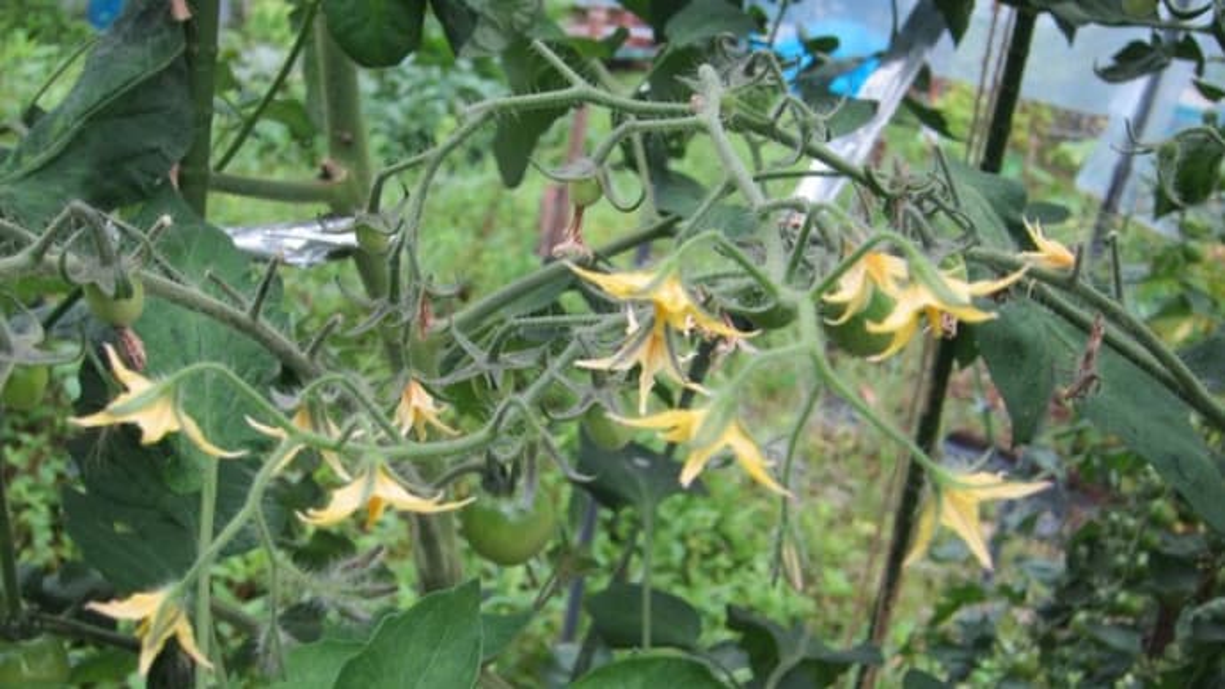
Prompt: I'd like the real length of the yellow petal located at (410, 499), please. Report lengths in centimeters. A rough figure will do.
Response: 2

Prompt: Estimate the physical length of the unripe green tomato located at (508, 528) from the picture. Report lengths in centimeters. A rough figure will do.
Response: 2

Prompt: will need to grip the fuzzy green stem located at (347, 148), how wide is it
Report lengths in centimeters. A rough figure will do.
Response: 1

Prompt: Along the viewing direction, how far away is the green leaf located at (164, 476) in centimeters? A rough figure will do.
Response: 48

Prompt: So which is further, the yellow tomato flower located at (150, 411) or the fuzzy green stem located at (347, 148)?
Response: fuzzy green stem

